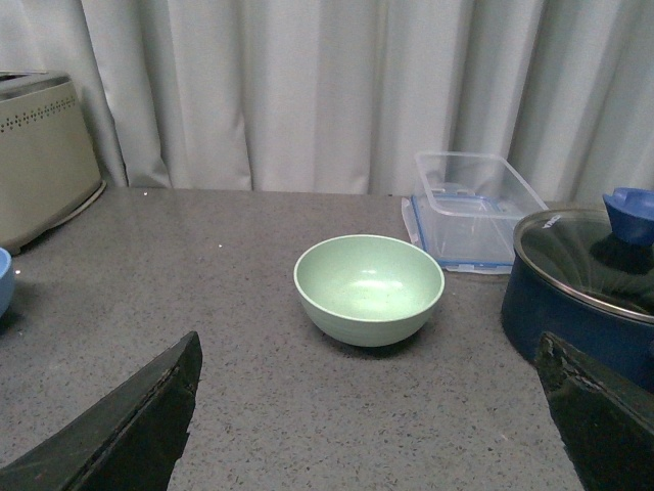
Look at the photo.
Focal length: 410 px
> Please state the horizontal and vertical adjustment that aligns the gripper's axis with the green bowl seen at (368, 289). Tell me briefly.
You'd move 1 inch to the right and 7 inches down.
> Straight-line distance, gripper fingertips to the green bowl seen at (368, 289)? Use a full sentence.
Measured at the fingertips, my distance to the green bowl is 13 inches.
